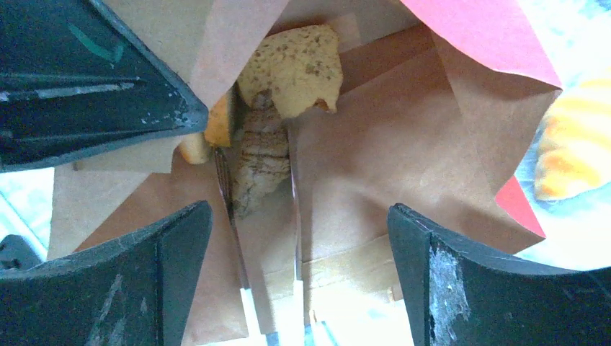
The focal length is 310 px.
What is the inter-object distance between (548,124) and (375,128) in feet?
0.491

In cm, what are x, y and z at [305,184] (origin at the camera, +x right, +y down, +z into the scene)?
(-0.5, 1.3, 31.8)

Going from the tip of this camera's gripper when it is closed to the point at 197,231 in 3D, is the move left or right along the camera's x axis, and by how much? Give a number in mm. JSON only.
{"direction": "left", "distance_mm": 44}

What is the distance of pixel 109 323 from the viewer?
0.249ft

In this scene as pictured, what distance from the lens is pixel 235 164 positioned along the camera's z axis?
324mm

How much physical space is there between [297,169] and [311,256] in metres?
0.088

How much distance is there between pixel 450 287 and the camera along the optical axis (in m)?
0.083

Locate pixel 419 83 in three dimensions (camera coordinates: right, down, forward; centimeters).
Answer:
(11.2, -9.0, 32.1)

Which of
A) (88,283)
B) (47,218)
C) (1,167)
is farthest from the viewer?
(47,218)

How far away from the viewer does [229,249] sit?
0.313 metres

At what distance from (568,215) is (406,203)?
13.0 cm

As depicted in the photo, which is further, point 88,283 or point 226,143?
point 226,143

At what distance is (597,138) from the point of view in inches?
9.51

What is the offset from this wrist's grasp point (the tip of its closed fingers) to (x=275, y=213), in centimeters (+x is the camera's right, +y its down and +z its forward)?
(-3.0, 2.4, 16.7)

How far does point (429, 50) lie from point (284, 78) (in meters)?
0.158

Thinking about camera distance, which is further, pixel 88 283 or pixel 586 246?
pixel 586 246

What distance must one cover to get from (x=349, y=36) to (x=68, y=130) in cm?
28.6

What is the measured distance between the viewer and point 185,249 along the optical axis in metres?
0.121

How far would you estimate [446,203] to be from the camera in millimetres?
282

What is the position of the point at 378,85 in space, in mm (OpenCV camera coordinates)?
(72, -91, 332)

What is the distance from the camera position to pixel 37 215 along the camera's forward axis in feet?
1.260

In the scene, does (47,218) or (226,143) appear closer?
(226,143)

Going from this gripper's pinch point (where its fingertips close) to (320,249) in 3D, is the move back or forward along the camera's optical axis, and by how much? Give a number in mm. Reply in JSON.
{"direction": "forward", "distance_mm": 145}

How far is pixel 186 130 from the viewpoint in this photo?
138mm

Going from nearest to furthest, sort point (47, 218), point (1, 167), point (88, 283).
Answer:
1. point (88, 283)
2. point (1, 167)
3. point (47, 218)

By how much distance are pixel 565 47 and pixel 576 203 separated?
162 millimetres

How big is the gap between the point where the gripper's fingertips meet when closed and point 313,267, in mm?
157
